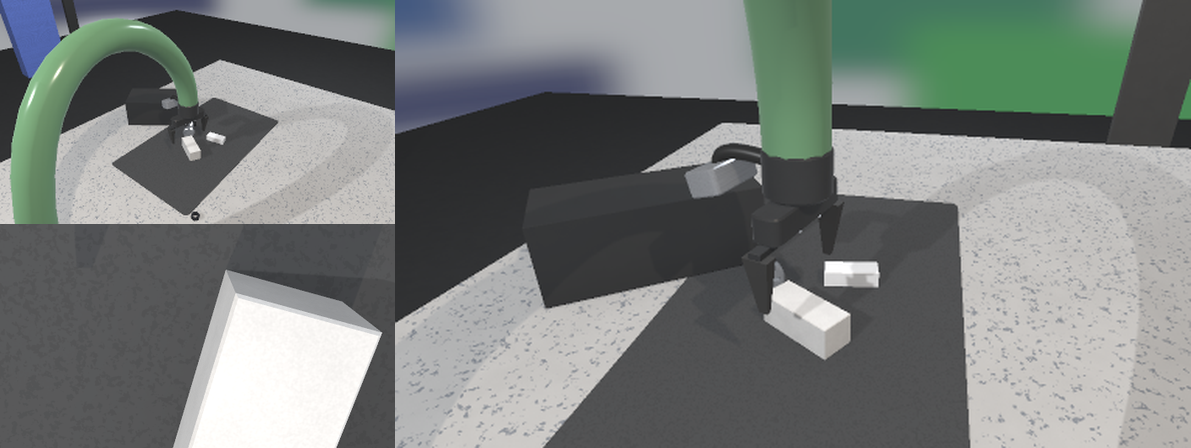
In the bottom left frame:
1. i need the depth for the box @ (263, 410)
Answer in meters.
0.120 m
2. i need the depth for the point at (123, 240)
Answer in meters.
0.140 m
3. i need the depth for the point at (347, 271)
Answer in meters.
0.144 m
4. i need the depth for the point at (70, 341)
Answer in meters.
0.148 m
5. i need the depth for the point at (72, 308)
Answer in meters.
0.145 m
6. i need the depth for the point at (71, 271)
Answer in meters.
0.142 m
